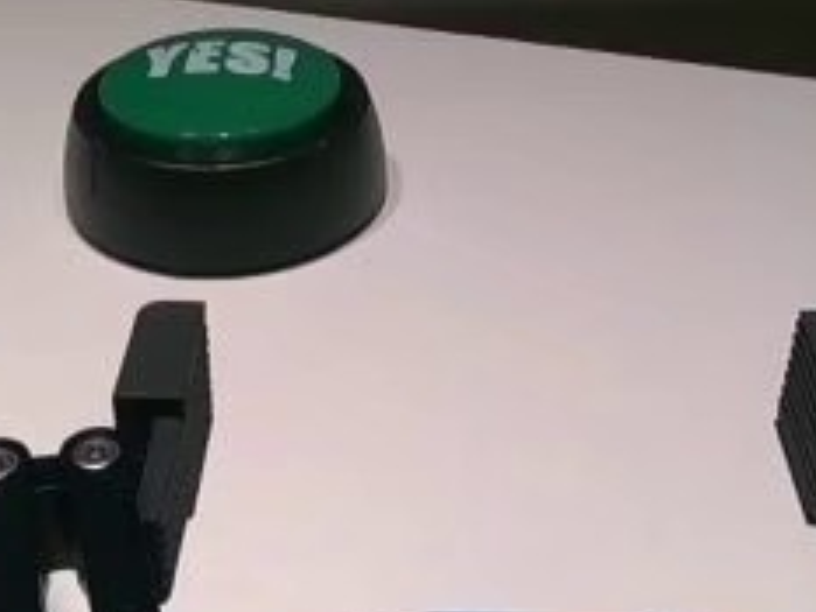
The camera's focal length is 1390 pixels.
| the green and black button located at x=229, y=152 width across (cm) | 8.3 |
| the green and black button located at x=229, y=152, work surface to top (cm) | 4.3 |
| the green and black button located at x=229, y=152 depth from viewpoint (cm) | 34.5 |
